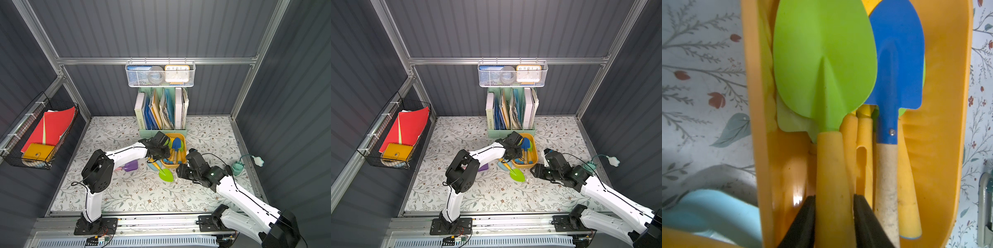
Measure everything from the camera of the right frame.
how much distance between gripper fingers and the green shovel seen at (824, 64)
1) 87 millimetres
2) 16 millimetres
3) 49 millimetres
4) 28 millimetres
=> 1
